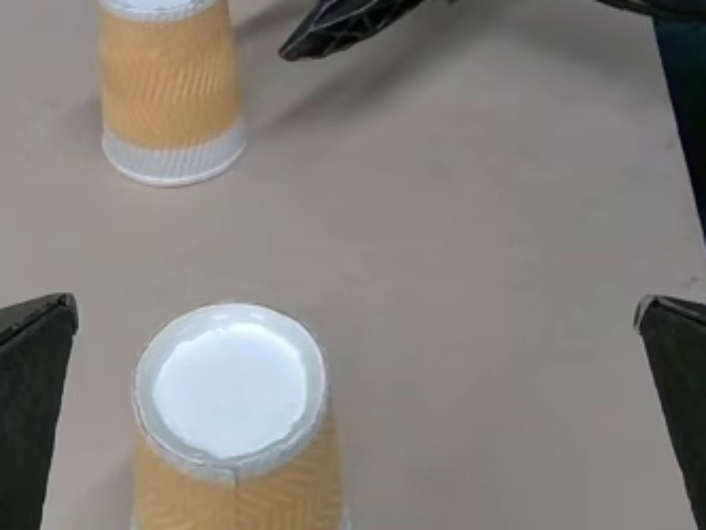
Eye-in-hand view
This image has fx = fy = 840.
For the spot at x=140, y=164 and the spot at x=268, y=15, which is farther from the camera?
Answer: the spot at x=268, y=15
What distance separates the spot at x=581, y=225 from the spot at x=692, y=348 in centimetres? Roughly is fine.
Answer: about 29 centimeters
Less than 100 centimeters from the camera: is that where the spot at x=524, y=160 is? Yes or no?
Answer: yes
Quick one: the spot at x=692, y=348 nearer the lens than the spot at x=520, y=240? Yes or no?
Answer: yes
